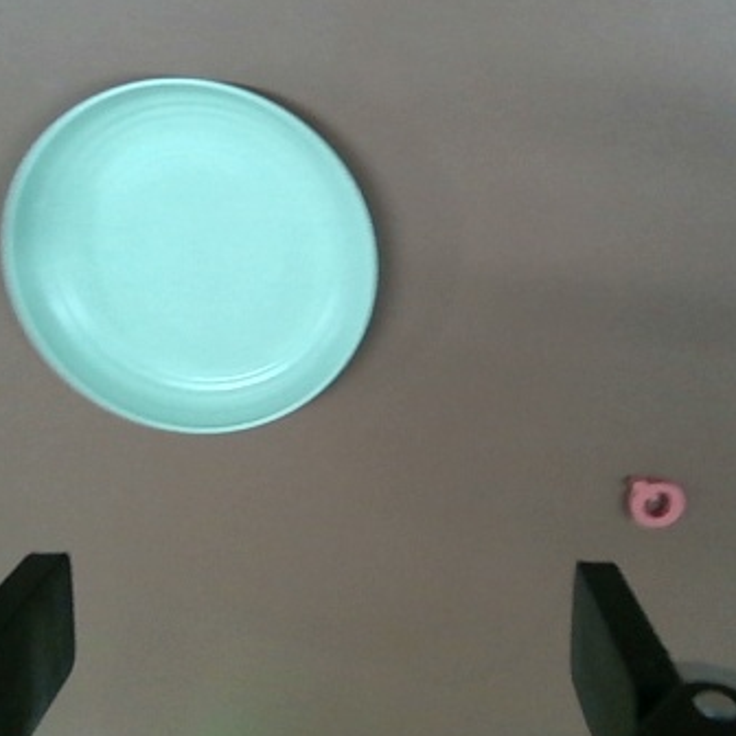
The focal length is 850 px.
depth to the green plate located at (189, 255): 18.7 inches.
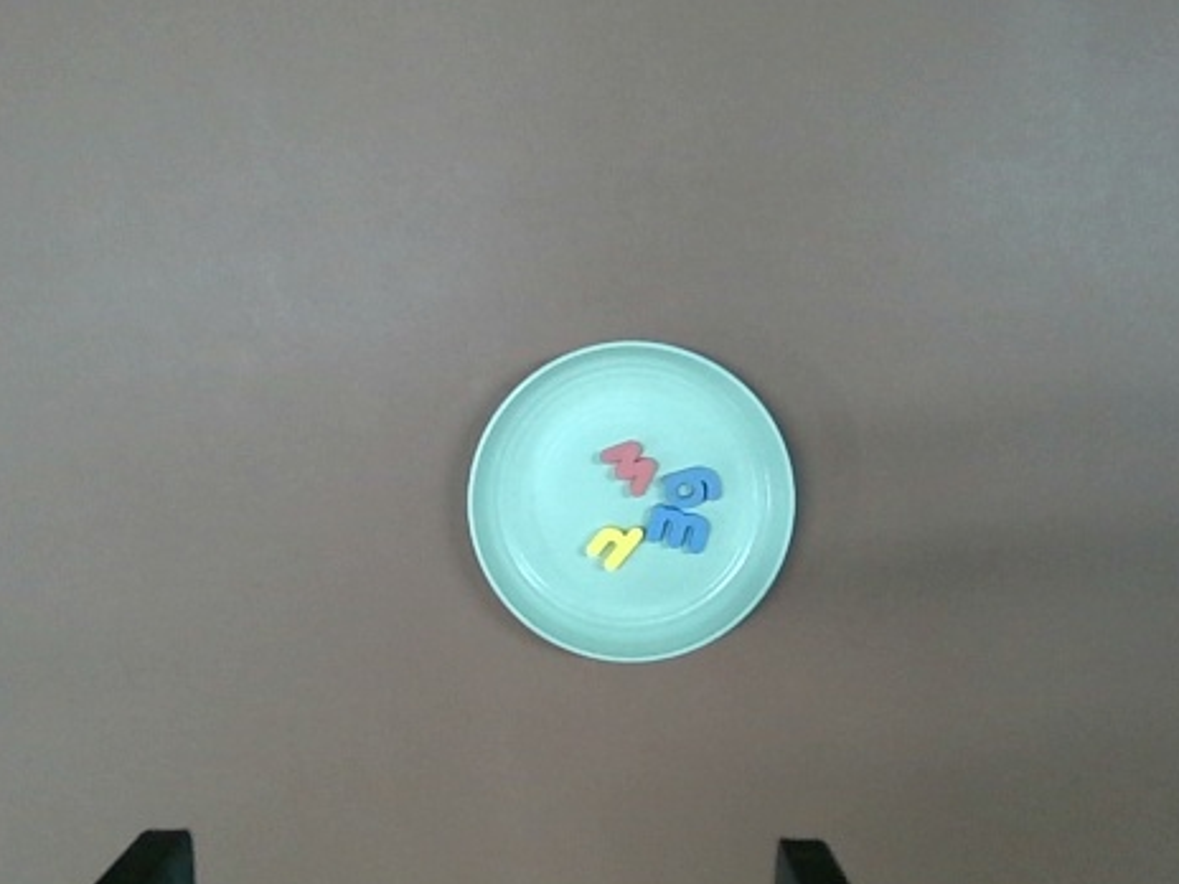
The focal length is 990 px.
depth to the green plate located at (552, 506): 24.7 inches.
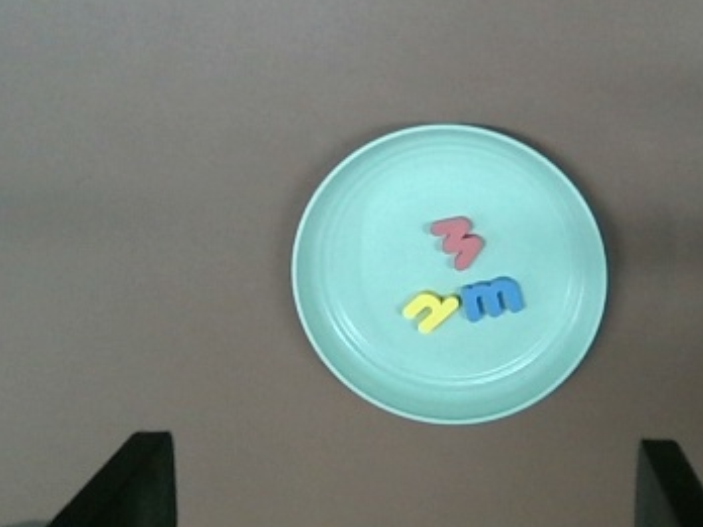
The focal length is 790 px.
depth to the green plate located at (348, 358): 20.6 inches.
